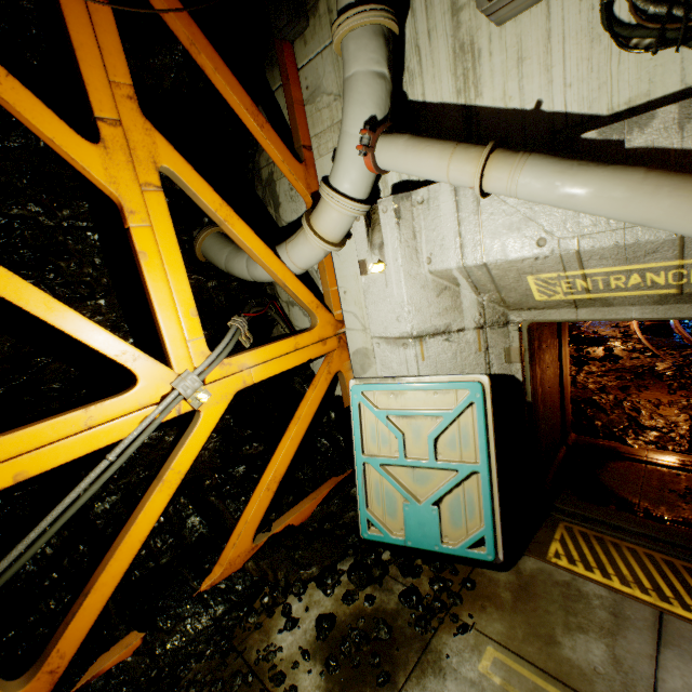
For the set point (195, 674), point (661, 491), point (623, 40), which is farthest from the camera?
point (661, 491)

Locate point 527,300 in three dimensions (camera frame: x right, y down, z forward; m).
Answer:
(1.87, -0.48, 3.58)

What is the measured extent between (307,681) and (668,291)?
4.51m

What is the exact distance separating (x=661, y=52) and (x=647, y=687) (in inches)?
181

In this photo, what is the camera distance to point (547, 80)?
2.87 meters

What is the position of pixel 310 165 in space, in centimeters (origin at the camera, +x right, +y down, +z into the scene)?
(-49, -249, 478)

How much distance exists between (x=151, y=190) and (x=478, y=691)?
17.1 feet

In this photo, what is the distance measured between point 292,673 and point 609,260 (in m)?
4.48

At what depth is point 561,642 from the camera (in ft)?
9.71

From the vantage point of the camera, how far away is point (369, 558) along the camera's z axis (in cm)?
410

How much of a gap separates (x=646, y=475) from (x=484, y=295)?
3363mm

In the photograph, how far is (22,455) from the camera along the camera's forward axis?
2.78 metres

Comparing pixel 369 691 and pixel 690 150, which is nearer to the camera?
pixel 690 150

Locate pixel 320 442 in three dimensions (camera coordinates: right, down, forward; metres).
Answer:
(-0.42, 1.60, 5.74)

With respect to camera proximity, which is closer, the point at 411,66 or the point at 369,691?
the point at 369,691

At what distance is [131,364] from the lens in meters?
3.30

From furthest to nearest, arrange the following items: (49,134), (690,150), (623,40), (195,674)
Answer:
(195,674) > (49,134) > (623,40) > (690,150)

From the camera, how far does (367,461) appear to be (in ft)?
13.6

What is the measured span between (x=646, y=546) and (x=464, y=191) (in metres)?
4.08

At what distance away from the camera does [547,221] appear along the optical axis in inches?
114

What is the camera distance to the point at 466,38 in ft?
10.4

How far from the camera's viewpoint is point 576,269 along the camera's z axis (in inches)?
118

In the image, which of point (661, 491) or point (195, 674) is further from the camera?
point (661, 491)
